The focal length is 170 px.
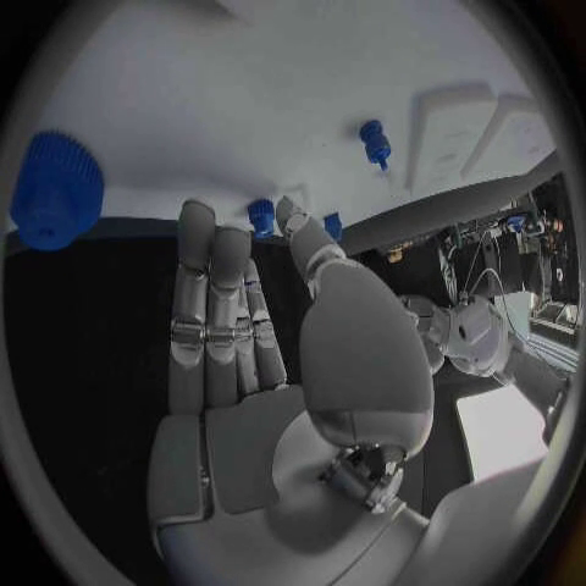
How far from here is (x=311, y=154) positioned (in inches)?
3.29

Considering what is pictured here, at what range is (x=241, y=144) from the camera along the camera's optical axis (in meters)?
0.066

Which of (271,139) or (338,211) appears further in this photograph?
(338,211)

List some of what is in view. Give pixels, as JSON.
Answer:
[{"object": "blue toothed gear", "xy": [57, 188]}]

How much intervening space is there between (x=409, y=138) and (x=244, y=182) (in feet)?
0.361

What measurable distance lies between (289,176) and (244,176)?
0.031m

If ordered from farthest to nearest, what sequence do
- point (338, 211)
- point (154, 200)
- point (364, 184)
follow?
point (338, 211) > point (364, 184) > point (154, 200)

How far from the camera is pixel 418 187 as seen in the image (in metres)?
0.131

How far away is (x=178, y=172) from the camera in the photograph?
0.218ft

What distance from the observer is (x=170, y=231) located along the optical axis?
12.8cm

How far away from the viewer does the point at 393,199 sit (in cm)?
16.4

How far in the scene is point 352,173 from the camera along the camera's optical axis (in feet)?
0.354

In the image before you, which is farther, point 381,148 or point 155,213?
point 155,213

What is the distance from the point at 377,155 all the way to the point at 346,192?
0.231 ft

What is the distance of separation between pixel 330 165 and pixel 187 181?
3.53 inches

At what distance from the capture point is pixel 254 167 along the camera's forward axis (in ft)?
0.277

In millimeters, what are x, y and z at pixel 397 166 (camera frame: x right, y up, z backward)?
(88, 82, -100)

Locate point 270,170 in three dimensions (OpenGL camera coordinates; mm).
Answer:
(-11, 61, -90)
